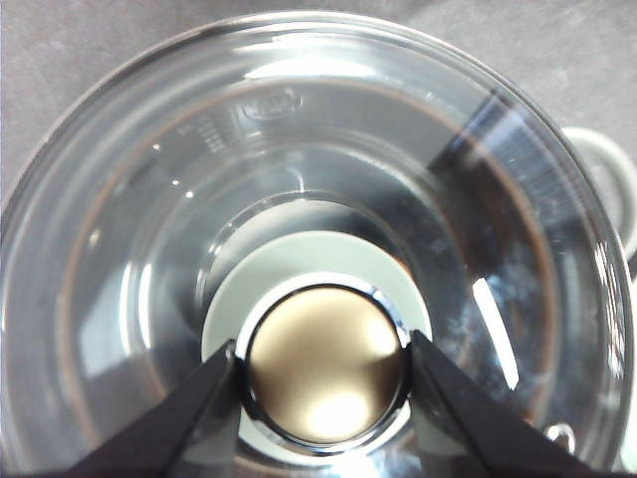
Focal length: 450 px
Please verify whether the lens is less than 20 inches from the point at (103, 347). Yes
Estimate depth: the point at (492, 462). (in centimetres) 7.4 centimetres
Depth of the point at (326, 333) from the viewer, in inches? 4.5 inches
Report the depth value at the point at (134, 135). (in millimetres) 176 millimetres
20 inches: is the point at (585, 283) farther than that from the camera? No
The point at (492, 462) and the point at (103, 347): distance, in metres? 0.189 metres
